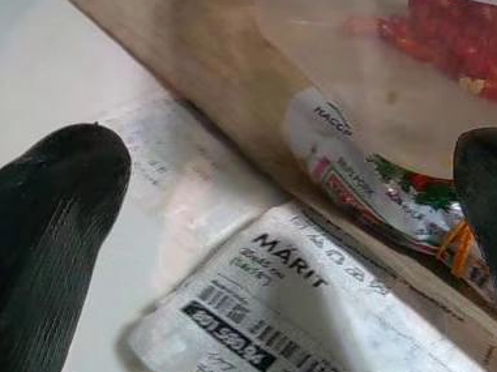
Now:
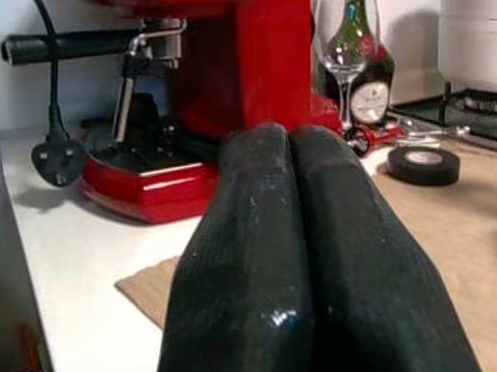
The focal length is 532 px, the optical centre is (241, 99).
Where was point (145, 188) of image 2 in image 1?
out of view
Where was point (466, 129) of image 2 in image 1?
out of view
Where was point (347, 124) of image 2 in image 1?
out of view
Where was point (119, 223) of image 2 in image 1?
out of view
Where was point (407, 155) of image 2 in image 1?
out of view
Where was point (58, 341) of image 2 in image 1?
out of view
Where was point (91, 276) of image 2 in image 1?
out of view
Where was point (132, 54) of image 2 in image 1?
out of view
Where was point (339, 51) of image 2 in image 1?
out of view
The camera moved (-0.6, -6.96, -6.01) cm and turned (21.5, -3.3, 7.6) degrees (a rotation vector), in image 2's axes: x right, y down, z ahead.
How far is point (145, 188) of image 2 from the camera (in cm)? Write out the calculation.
In image 1: out of view, so can't triangulate
Depth ~ 46.2 cm
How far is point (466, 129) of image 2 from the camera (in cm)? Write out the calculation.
In image 1: out of view, so can't triangulate
Depth ~ 64.9 cm
